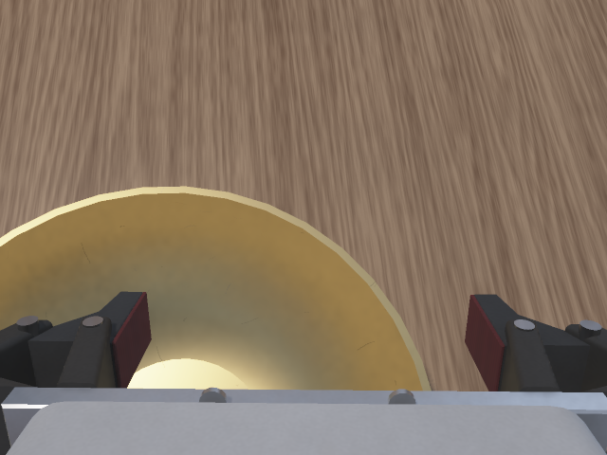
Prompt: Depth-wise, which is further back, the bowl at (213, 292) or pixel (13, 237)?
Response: The bowl at (213, 292).

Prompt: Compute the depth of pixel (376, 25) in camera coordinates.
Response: ~34.1 cm.

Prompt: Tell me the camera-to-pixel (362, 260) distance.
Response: ~27.7 cm.

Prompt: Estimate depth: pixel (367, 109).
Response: ~31.5 cm.

